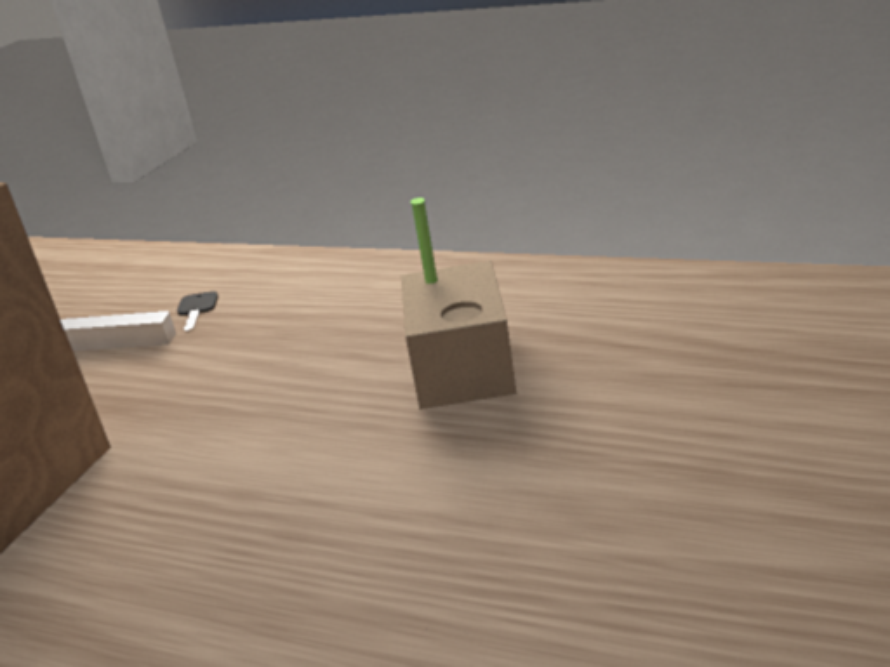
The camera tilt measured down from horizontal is 30°.
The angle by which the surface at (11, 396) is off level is 90°.
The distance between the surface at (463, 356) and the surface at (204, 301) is 25.4 cm.
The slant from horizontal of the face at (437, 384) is 90°.
